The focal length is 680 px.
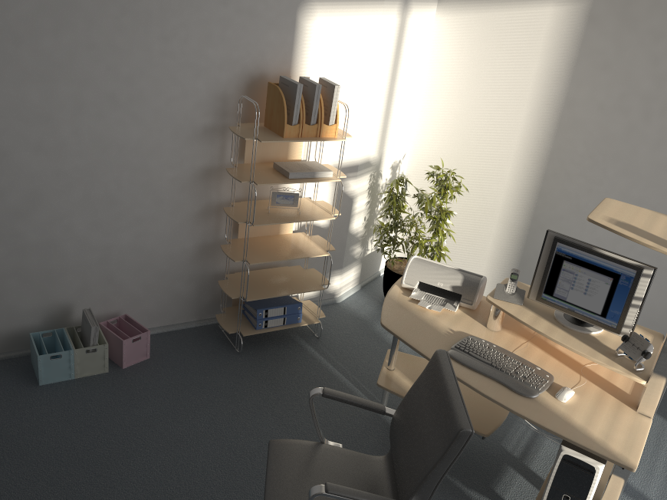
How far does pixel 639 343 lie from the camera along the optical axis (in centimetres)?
300

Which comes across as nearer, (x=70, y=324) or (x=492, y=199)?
(x=70, y=324)

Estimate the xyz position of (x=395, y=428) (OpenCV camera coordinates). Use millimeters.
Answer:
(245, 707, 2680)

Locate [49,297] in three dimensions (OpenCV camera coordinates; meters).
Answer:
(-1.63, 0.27, 3.92)

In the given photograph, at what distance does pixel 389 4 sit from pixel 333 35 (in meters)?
0.46

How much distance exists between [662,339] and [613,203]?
0.72 m

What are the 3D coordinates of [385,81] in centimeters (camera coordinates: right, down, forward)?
(35, -113, 458)

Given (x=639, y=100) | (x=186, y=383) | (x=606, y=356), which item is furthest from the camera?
(x=639, y=100)

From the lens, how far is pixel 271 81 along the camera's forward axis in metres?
4.06

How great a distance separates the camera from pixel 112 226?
155 inches

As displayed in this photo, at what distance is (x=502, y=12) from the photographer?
183 inches

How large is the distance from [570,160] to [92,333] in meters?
3.28

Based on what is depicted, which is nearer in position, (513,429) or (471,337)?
(471,337)

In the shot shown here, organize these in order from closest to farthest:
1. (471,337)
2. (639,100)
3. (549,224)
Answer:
(471,337), (639,100), (549,224)

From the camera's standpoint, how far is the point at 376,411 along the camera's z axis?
108 inches

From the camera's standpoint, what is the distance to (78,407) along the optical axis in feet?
11.9

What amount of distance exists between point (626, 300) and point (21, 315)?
322 cm

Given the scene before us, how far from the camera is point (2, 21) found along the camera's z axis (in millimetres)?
3234

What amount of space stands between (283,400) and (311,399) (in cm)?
122

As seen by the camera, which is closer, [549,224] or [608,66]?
[608,66]

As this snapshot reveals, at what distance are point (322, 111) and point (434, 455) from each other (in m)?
2.23

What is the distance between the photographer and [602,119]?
14.7ft

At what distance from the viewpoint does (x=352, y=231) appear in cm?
491
